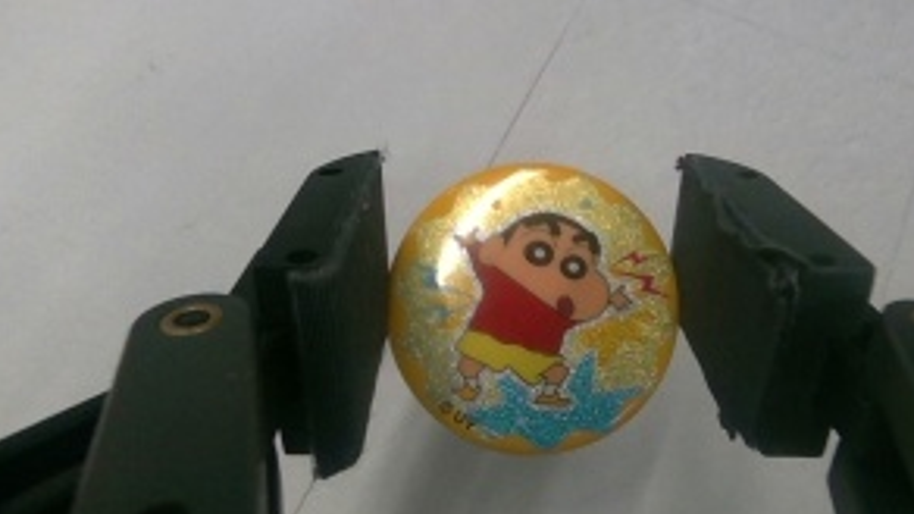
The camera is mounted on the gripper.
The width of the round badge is 3.8 cm.
